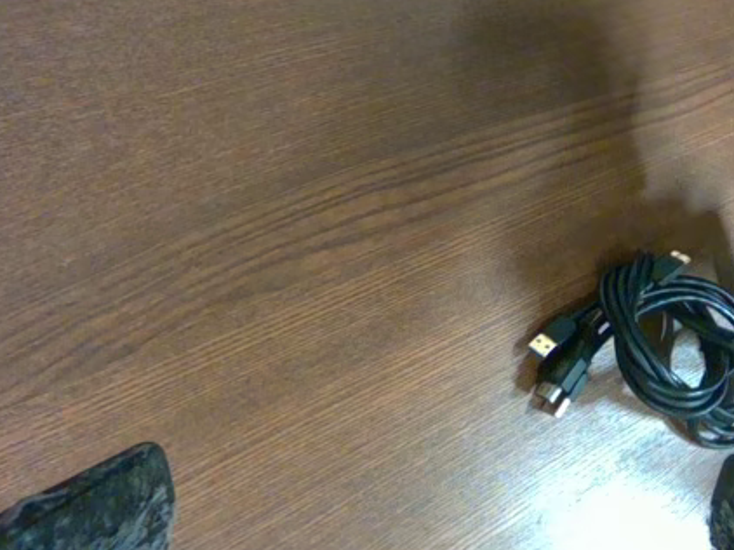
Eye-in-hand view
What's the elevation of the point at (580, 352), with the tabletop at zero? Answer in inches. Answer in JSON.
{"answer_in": 0.6}
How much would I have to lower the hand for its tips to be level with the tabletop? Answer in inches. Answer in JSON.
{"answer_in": 7.8}
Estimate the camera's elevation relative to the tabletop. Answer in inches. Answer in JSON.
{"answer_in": 11.5}
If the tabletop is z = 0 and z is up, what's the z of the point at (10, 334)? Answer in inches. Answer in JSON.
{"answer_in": 0.0}
